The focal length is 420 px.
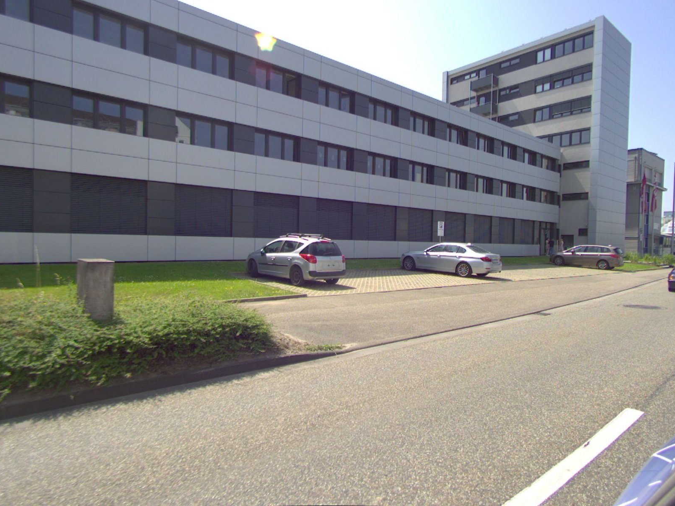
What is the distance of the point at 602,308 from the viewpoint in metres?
11.2

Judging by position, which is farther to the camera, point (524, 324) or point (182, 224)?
point (182, 224)

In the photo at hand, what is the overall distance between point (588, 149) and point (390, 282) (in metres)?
39.8

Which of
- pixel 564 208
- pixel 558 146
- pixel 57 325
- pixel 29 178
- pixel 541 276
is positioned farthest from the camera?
pixel 564 208

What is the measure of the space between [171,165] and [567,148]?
1705 inches

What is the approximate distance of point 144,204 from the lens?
17.7 m

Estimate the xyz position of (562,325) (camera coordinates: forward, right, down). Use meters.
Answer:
(8.52, 4.51, 1.41)

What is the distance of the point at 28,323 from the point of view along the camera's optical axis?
13.6 ft

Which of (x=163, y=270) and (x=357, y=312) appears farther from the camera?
(x=163, y=270)

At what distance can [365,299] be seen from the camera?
433 inches

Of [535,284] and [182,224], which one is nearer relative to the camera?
[535,284]

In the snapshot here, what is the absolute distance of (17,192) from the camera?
48.8ft

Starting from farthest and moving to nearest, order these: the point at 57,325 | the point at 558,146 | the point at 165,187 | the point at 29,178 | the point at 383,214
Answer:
1. the point at 558,146
2. the point at 383,214
3. the point at 165,187
4. the point at 29,178
5. the point at 57,325

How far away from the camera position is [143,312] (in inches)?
212

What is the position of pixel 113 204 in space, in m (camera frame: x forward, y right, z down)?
(16.88, -9.11, -1.90)

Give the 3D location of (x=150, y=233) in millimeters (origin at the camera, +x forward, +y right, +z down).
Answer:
(17774, -8016, -794)

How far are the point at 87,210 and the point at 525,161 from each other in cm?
3561

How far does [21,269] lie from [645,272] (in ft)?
106

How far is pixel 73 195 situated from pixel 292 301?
444 inches

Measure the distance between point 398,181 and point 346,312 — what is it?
778 inches

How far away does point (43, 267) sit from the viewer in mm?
14198

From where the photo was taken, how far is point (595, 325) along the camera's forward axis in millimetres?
8514

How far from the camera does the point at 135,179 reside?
56.3 ft
